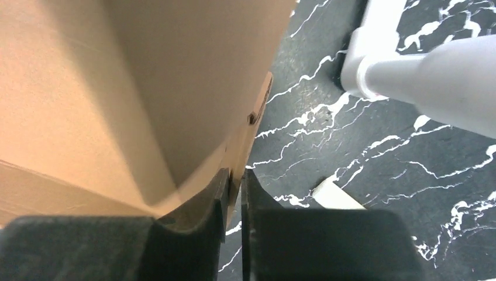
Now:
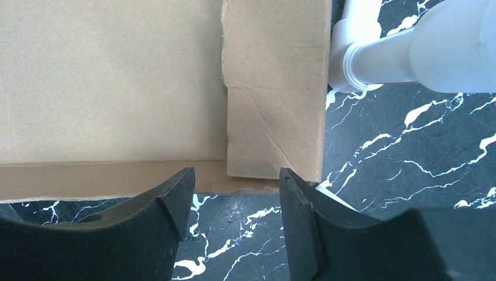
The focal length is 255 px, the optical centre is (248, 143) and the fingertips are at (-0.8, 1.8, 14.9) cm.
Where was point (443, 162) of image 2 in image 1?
[447, 165]
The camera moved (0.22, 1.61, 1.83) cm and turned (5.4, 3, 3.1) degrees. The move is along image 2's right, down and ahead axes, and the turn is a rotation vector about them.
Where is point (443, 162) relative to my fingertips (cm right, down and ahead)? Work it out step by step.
Same point in image 1: (447, 165)
Lens distortion: small
Corrected for the turn = (447, 165) rotated by (-5.4, -3, -3.1) degrees = (430, 178)
Parallax in y = 178 - 162 = 16 px
Pixels from centre = 178 - 143 = 35 px
Depth = (focal length · move down - pixels from centre · move ahead) / parallax = (255 · 1.61 - 35 · 1.83) / 16 = (410.55 - 64.05) / 16 = 346.5 / 16 = 21.7 cm
Right of the camera ≈ 16.8 cm
Down from the camera ≈ 1.7 cm
Offset = (right, down, depth) - fingertips = (16.8, 1.7, 21.7) - (-0.8, 1.8, 14.9) = (17.6, -0.1, 6.8) cm
Between the fingers? no
